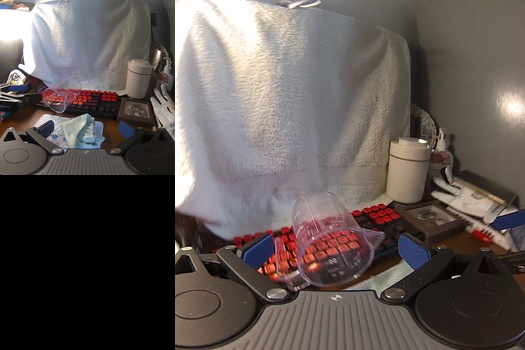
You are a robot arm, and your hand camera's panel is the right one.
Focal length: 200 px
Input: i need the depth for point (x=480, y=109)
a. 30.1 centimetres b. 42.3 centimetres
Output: b
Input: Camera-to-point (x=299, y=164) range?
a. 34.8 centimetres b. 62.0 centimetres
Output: a
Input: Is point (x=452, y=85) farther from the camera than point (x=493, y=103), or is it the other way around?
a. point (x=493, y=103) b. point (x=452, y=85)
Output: b
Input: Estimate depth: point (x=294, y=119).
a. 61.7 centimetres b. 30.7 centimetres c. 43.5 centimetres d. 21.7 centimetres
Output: b
